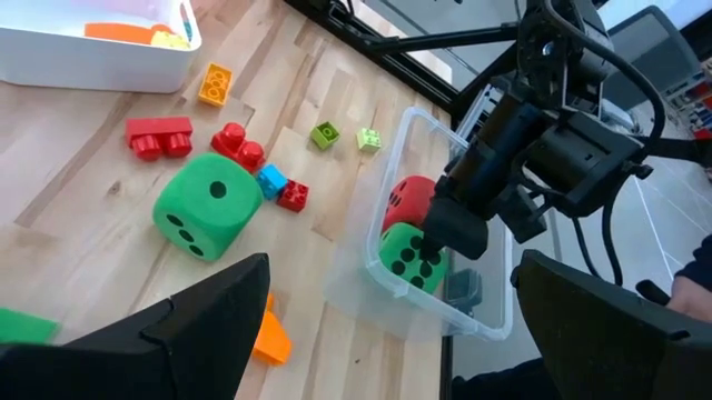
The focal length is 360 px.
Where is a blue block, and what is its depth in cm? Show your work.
Position in the image: (270, 178)
Opposite edges: (261, 171), (279, 192)
Size in the image = sqrt((279 - 261)**2 + (192 - 171)**2) = 28 px
Real size ~ 3.3 cm
Depth = focal length * real size / size in the image = 360 * 3.3 / 28 = 42.4 cm
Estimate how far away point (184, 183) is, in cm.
33.0
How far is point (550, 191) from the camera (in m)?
0.315
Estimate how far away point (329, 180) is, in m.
0.529
